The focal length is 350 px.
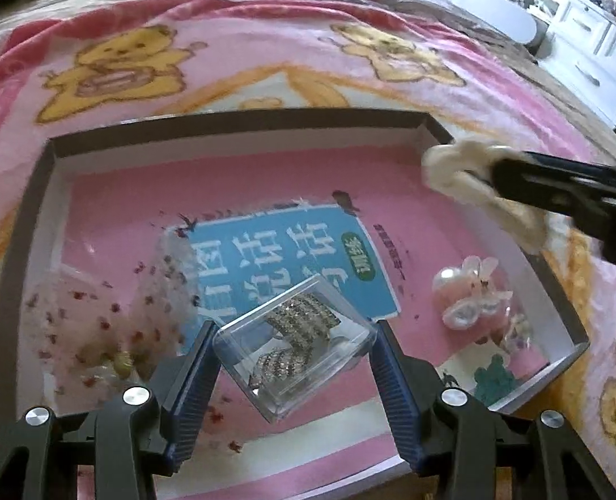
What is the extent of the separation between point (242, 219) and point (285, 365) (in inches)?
4.89

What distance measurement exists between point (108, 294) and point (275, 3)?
0.55 metres

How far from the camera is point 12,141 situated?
0.22m

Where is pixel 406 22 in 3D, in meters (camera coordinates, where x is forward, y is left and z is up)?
(0.561, -0.199, 0.445)

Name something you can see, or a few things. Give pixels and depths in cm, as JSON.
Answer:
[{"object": "blanket", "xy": [283, 50], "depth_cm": 38.1}, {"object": "case", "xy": [297, 358], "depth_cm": 10.3}, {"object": "tray", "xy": [238, 126], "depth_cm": 23.0}]

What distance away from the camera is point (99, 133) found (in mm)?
194

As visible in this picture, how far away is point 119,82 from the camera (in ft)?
0.96

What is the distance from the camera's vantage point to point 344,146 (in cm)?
26.4

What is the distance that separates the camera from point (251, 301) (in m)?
0.18

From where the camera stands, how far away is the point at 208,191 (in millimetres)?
219

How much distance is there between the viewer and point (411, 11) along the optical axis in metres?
0.64

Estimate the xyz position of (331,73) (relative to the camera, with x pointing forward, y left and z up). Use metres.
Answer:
(0.360, -0.028, 0.200)

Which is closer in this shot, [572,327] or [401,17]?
[572,327]

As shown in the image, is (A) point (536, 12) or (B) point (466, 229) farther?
(A) point (536, 12)

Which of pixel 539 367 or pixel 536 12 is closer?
pixel 539 367

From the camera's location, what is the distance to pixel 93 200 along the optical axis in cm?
19.8

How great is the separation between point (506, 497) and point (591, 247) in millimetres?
275

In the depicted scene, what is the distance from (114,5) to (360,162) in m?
0.46
